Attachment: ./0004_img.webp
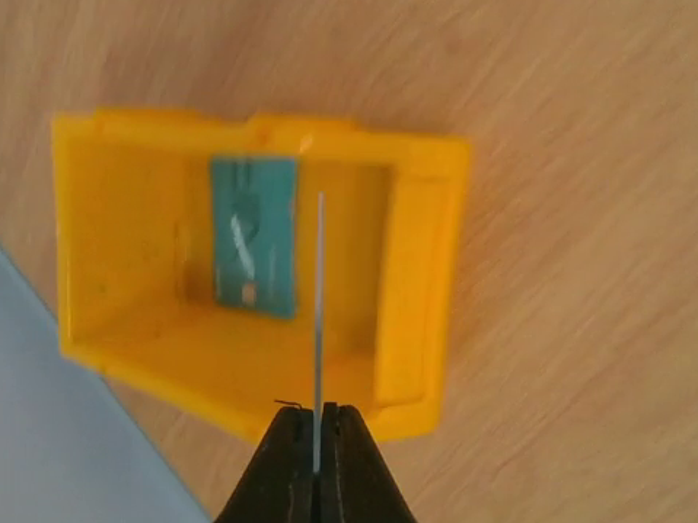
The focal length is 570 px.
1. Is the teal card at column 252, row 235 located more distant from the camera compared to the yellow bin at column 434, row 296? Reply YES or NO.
YES.
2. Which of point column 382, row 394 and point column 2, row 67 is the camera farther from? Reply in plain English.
Looks like point column 2, row 67.
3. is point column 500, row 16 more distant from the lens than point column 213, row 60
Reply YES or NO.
NO.
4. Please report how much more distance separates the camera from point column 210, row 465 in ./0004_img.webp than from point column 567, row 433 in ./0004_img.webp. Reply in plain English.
Approximately 4.5 in.
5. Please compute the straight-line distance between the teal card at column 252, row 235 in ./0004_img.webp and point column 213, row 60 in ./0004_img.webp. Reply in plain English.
Roughly 3.8 in in a straight line.
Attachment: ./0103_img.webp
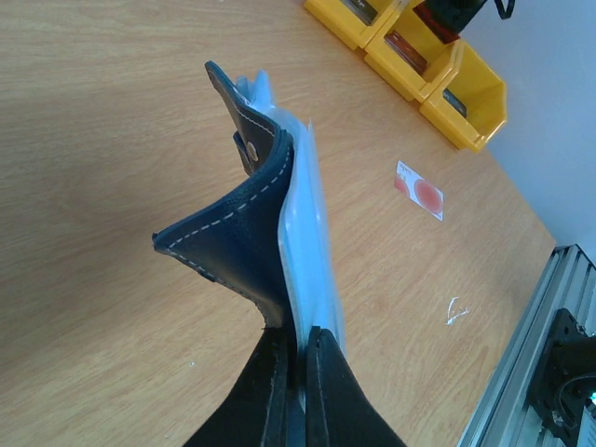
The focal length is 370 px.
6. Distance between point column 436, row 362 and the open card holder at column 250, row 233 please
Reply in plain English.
Straight line: 13.7 in.
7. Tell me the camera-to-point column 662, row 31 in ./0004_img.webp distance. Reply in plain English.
Around 7.8 in.
